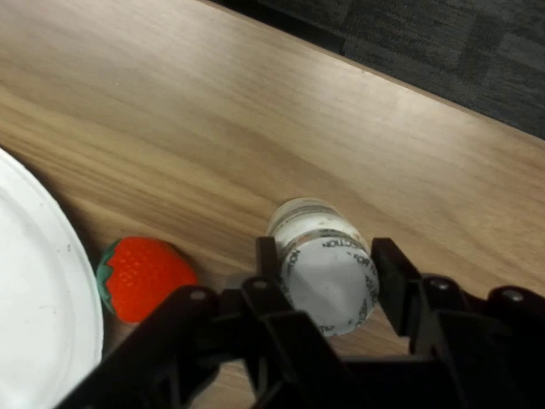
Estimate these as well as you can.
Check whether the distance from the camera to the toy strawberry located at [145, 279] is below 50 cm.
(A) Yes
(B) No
A
